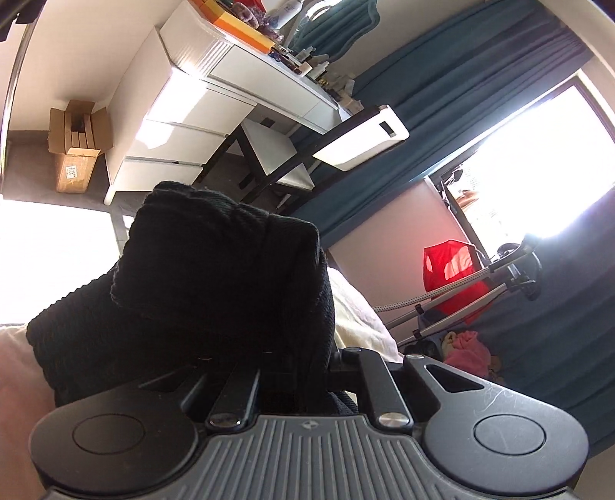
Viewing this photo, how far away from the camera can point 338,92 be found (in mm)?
1362

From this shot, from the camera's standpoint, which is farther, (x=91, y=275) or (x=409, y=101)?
(x=409, y=101)

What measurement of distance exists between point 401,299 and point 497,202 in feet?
2.953

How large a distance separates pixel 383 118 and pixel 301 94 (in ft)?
1.147

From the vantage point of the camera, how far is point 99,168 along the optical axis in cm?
98.6

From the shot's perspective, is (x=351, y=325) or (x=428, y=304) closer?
(x=351, y=325)

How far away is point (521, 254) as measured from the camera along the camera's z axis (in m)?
0.929

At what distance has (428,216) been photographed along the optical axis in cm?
164.7

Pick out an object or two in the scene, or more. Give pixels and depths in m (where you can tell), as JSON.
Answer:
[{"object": "black ribbed garment", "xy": [215, 285]}, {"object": "white dresser", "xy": [215, 100], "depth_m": 0.819}]

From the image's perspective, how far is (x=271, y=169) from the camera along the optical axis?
1250 mm

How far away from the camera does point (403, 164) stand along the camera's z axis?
157.0 cm

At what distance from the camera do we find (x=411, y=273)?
68.03 inches

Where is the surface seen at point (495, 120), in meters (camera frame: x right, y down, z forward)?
(1.066, -0.866, 1.270)

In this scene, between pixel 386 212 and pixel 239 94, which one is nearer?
pixel 239 94

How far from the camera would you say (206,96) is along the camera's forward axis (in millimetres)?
781

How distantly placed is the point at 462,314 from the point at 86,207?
5.221ft

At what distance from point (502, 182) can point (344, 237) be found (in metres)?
1.137

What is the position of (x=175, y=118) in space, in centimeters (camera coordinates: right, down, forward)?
(-47.0, -50.6, 79.4)
